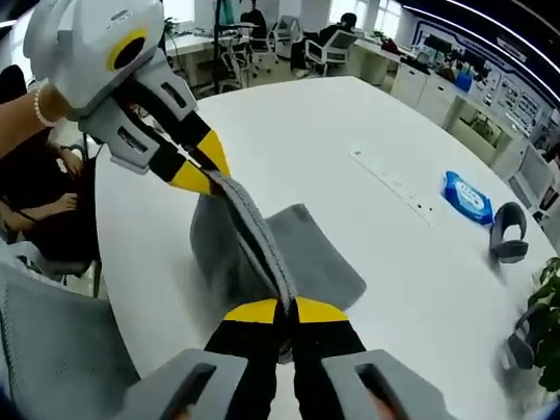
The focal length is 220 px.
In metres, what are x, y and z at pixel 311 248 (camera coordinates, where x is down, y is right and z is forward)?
(0.060, 0.048, 0.333)

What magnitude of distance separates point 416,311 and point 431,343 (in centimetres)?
6.6

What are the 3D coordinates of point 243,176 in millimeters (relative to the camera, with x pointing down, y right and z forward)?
(-66, -71, 424)

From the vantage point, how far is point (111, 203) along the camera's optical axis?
1.157 ft

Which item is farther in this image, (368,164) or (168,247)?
(368,164)

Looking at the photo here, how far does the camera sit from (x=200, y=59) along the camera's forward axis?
1975 millimetres

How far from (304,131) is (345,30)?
2.511m

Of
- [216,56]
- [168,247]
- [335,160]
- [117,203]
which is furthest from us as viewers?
[216,56]

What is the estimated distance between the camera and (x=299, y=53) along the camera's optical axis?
2.434m

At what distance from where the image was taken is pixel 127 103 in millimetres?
131

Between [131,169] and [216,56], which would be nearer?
[131,169]

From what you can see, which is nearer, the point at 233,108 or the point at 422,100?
the point at 233,108

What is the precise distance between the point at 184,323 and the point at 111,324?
0.128 meters

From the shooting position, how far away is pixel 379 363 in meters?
0.049

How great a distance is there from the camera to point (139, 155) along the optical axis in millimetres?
131

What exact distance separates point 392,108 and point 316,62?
7.199ft

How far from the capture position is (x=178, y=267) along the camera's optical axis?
0.967 feet

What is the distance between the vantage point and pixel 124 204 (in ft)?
1.165

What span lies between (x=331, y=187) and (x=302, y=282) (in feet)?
0.670

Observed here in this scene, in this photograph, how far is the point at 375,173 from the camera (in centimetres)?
46.7

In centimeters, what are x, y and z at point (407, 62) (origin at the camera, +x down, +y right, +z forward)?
(-176.9, 156.3, 188.2)

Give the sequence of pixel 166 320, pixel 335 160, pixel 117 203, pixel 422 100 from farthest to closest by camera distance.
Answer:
pixel 422 100 → pixel 335 160 → pixel 117 203 → pixel 166 320

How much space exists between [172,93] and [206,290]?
0.248 metres
